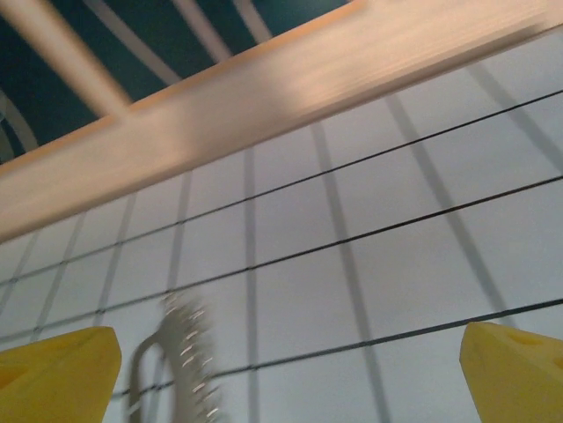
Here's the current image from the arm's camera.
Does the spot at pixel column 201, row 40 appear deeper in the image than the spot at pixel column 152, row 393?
yes
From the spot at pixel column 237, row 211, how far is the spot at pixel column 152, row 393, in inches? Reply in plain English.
The direct distance between the spot at pixel column 237, row 211 and the spot at pixel column 152, row 393 works out to 8.2 in.
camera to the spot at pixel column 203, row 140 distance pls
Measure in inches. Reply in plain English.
From the lens, the spot at pixel column 203, row 140 is about 20.2 in away.
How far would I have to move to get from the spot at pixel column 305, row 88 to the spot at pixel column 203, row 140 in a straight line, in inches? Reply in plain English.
The real-world distance between the spot at pixel column 305, row 88 and the spot at pixel column 203, row 140 is approximately 6.5 in.
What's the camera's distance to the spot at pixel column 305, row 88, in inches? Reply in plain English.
The spot at pixel column 305, row 88 sits 18.3 in from the camera.
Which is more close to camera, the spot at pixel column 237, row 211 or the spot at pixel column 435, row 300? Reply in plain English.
Of the spot at pixel column 237, row 211 and the spot at pixel column 435, row 300, the shallower in depth is the spot at pixel column 435, row 300.
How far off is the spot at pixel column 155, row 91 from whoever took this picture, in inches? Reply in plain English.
The image puts the spot at pixel column 155, row 91 at a depth of 17.8 in.
